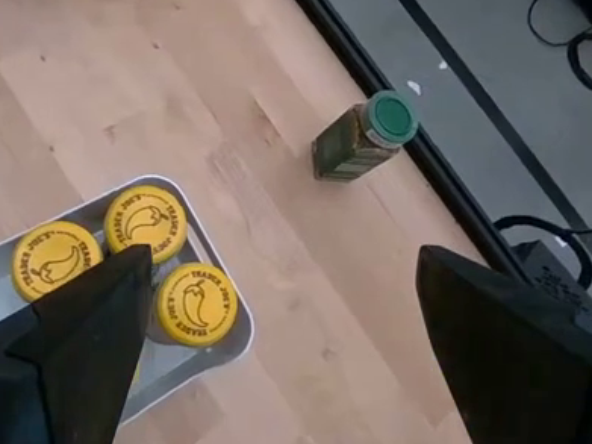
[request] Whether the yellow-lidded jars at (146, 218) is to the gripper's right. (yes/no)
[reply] No
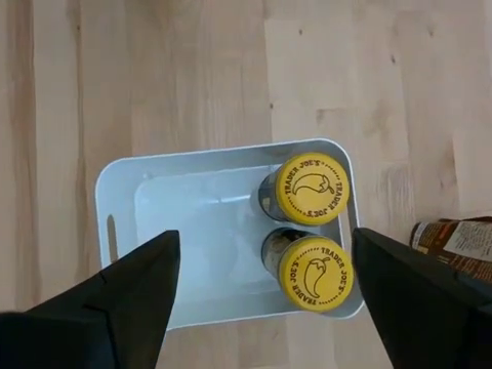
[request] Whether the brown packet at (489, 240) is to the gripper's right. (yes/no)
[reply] Yes
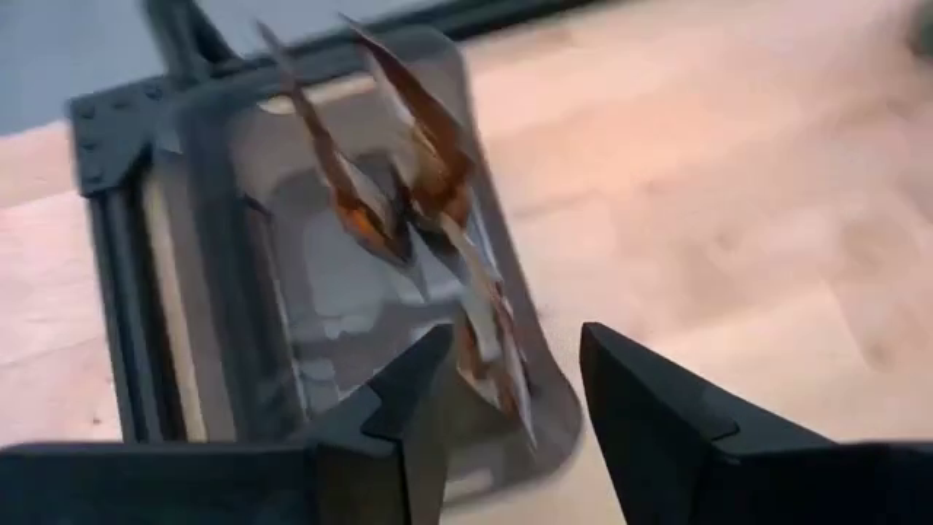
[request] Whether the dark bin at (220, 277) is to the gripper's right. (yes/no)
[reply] No
